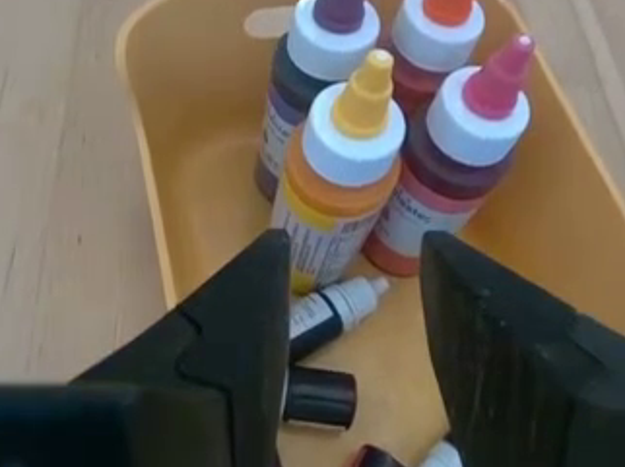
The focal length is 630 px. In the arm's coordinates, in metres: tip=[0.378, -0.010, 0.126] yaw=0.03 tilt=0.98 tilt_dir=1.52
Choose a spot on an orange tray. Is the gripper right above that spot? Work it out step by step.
Orange tray: at (556, 229)
Where the gripper would land: (277, 434)
Offset right in the image ~ 0.090 m
Offset up in the image ~ 0.059 m
Image right, in the arm's axes = (cos(yaw), sin(yaw)) = (cos(0.03), sin(0.03)) = (1.000, 0.030)
Image up, in the arm's axes = (-sin(yaw), cos(yaw)) = (-0.030, 1.000)
Move = offset right * image right + offset up * image up = 0.090 * (1.000, 0.030) + 0.059 * (-0.030, 1.000) = (0.088, 0.062) m
New position = tip + move = (0.378, -0.010) + (0.088, 0.062) = (0.466, 0.052) m
Distance to move = sqrt(0.088**2 + 0.062**2) = 0.108 m
Lined up (within 0.02 m)? 0.108 >= 0.02, so no
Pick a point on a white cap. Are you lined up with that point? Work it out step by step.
White cap: at (435, 45)
Where the gripper would land: (277, 434)
Offset right in the image ~ 0.036 m
Offset up in the image ~ 0.092 m
Image right, in the arm's axes = (cos(yaw), sin(yaw)) = (cos(0.03), sin(0.03)) = (1.000, 0.030)
Image up, in the arm's axes = (-sin(yaw), cos(yaw)) = (-0.030, 1.000)
Move = offset right * image right + offset up * image up = 0.036 * (1.000, 0.030) + 0.092 * (-0.030, 1.000) = (0.033, 0.093) m
New position = tip + move = (0.378, -0.010) + (0.033, 0.093) = (0.411, 0.083) m
Distance to move = sqrt(0.033**2 + 0.093**2) = 0.099 m
Lined up (within 0.02 m)? 0.099 >= 0.02, so no
